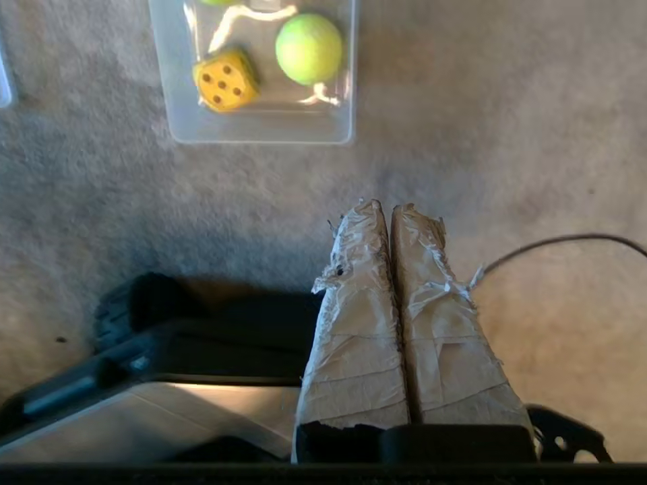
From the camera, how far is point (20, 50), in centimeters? 46.1 cm
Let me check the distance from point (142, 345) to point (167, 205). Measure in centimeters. 20.4 cm
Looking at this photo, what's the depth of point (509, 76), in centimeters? 47.9 cm
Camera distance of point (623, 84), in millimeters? 488 mm
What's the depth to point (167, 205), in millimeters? 552 mm
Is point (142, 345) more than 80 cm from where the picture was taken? No
